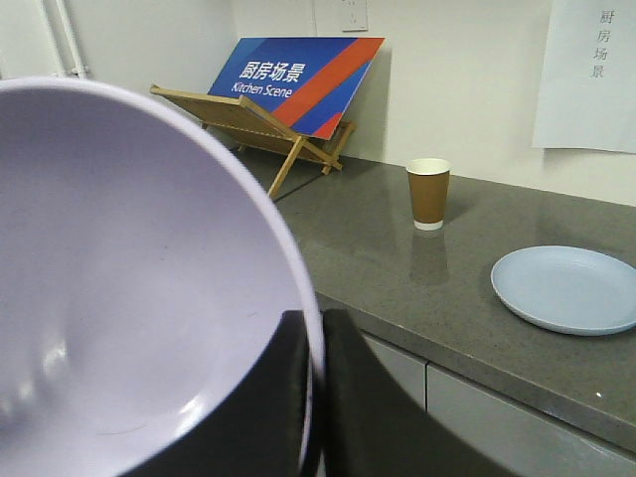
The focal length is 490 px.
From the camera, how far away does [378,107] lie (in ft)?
4.411

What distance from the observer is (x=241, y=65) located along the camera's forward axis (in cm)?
152.2

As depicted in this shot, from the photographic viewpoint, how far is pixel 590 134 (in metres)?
0.992

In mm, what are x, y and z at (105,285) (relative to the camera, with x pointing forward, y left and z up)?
(167, 71, -21)

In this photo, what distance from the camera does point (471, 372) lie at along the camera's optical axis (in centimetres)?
68.5

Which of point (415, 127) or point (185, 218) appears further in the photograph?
point (415, 127)

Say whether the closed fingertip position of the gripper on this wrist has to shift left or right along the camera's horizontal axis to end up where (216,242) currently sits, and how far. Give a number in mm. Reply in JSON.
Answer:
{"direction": "left", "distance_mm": 32}

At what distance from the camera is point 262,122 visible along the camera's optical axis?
3.842ft

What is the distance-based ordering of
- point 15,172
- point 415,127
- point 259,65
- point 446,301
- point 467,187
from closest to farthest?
1. point 15,172
2. point 446,301
3. point 467,187
4. point 415,127
5. point 259,65

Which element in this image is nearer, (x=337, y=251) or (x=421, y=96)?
(x=337, y=251)

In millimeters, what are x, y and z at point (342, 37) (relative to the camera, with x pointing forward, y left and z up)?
(1327, -70, 502)

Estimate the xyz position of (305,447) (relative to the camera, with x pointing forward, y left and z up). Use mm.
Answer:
(99, 2, -45)

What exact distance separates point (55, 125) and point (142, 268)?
0.177ft

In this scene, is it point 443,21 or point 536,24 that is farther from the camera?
point 443,21

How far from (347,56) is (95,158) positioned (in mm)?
1188

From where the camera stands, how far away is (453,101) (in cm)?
118.9

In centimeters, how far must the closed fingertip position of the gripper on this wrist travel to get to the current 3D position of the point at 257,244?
4.0

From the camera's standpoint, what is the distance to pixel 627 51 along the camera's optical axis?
0.904 meters

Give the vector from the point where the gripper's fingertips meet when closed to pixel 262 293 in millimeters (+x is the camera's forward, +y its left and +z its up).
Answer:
(32, 17, 8)

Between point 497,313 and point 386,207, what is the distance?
17.06 inches

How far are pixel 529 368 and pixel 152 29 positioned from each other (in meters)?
1.264

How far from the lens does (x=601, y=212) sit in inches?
39.58

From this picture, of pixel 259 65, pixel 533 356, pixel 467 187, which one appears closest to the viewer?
pixel 533 356

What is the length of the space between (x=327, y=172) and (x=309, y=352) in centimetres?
127.1

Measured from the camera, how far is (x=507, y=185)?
3.851ft

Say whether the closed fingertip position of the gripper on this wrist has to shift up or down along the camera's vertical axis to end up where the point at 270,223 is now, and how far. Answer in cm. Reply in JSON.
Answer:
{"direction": "up", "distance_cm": 3.0}

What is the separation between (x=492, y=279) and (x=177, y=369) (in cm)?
69.8
